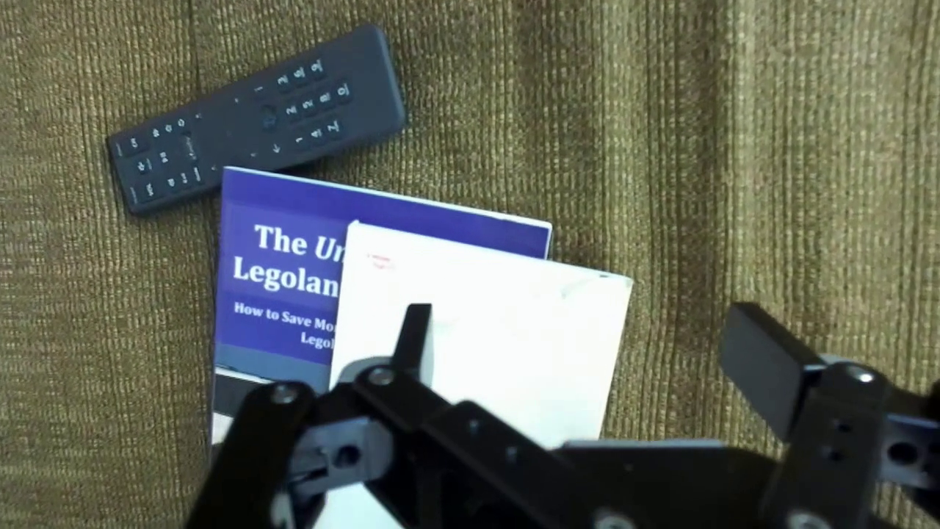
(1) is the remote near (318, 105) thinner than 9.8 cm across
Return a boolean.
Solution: true
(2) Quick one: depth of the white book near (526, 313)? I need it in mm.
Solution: 233 mm
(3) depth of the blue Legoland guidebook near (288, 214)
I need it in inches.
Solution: 9.9 in
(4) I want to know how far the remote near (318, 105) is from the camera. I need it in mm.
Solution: 239 mm
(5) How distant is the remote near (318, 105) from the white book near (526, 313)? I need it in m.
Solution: 0.130 m
